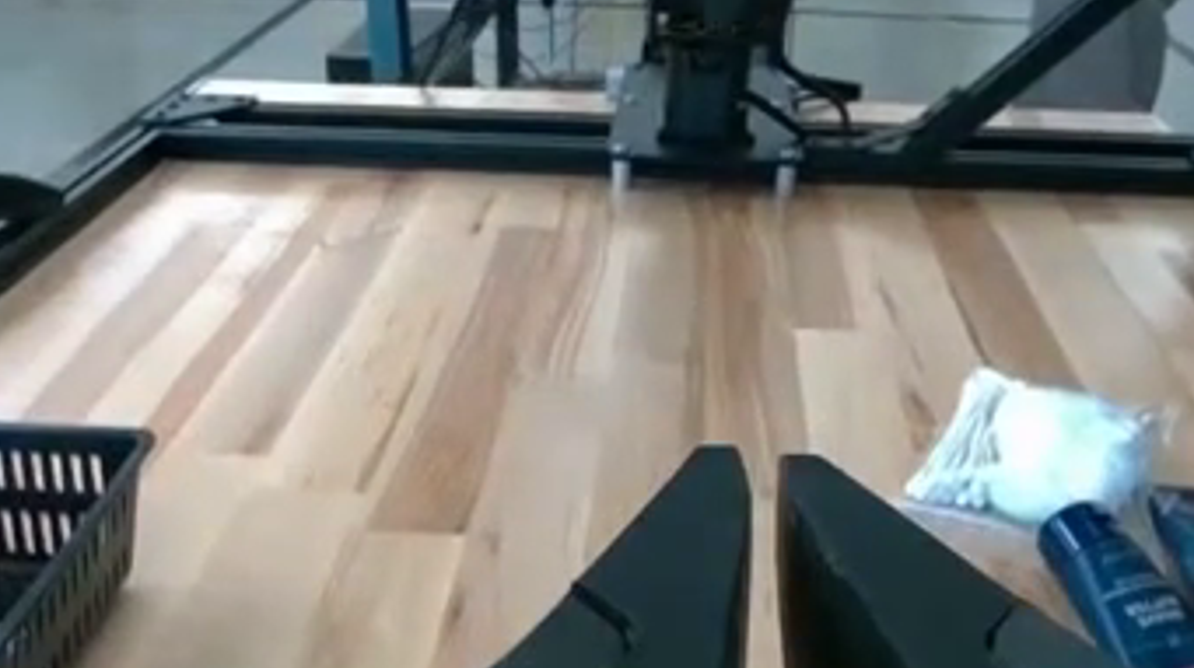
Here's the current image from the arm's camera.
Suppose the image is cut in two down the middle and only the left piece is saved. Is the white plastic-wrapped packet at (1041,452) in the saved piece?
No
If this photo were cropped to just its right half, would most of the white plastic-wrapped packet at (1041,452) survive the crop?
Yes
